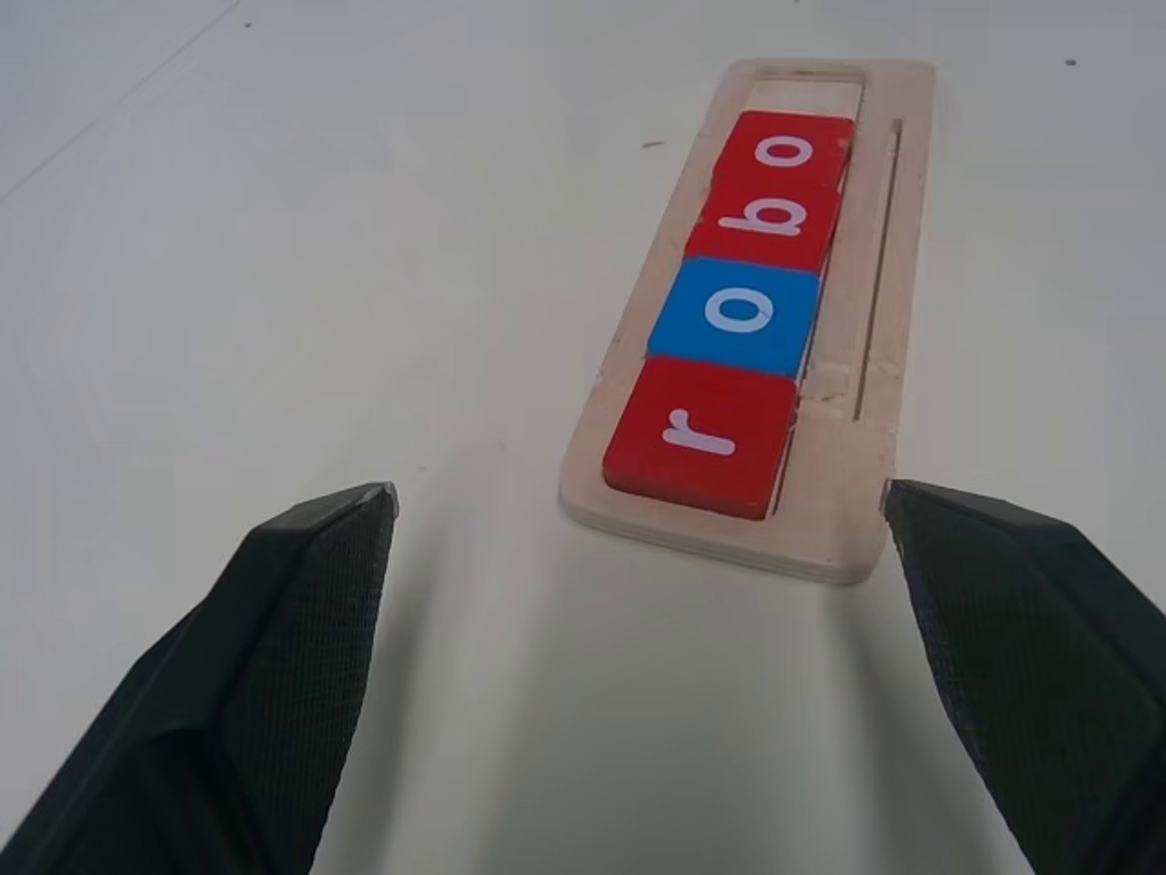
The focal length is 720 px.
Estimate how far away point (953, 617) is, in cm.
8.5
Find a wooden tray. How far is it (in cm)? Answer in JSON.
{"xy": [824, 533], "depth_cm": 11.9}
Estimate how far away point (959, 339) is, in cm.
15.5
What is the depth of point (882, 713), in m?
0.110
